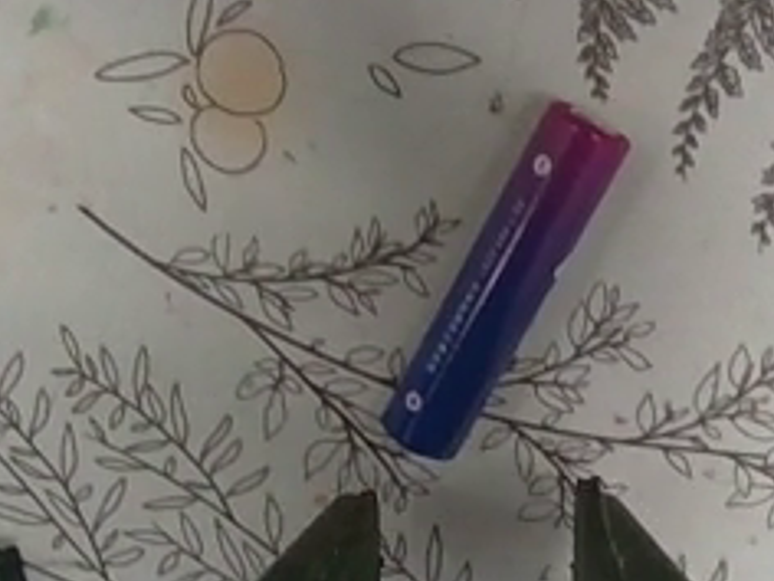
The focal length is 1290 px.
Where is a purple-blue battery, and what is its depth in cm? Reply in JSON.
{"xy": [562, 178], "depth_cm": 14.2}
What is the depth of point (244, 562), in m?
0.17
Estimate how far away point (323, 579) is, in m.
0.12
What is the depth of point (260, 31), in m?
0.14
